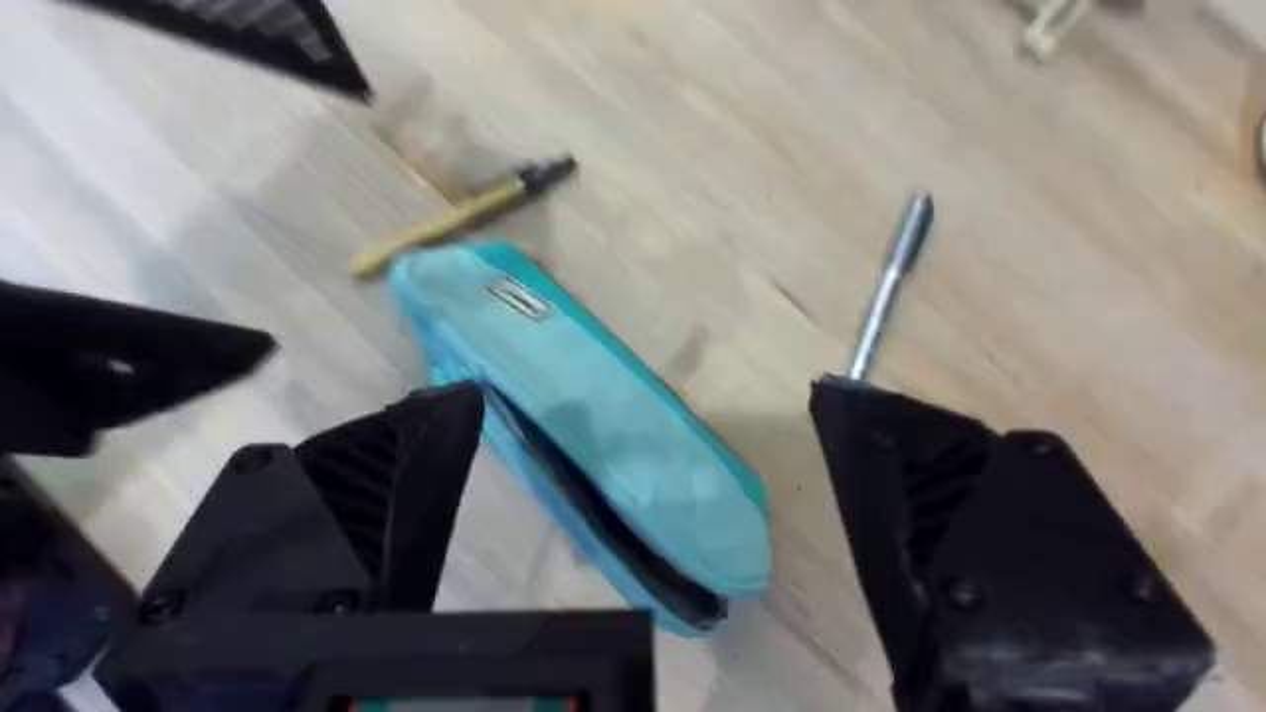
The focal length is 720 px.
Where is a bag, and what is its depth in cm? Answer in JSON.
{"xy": [584, 436], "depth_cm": 32.0}
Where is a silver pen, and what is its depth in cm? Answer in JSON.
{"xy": [889, 287], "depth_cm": 39.5}
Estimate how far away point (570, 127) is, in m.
0.425
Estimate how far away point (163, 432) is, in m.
0.426
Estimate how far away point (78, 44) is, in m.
0.452
